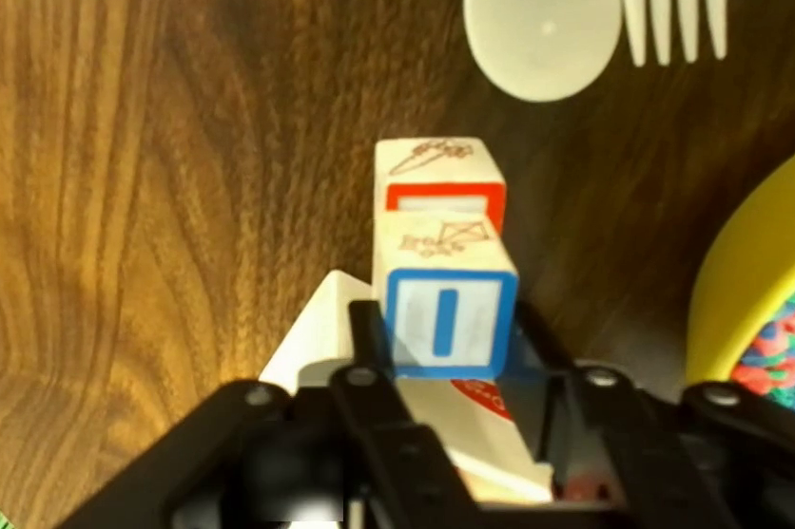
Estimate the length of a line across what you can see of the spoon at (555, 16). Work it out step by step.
Physical size ≈ 3.8 cm
Opposite edges: (464, 16), (620, 16)
Size in pixels = 620 - 464 = 156 px
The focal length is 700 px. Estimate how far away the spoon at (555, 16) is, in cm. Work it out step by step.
Depth = focal length · physical size / size in pixels = 700 · 3.8 / 156 = 17.1 cm
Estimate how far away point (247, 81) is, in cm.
19.0
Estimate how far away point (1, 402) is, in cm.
25.3
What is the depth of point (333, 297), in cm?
21.8
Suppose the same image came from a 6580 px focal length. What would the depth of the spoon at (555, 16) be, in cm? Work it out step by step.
Depth = focal length · physical size / size in pixels = 6580 · 3.8 / 156 = 160.3 cm
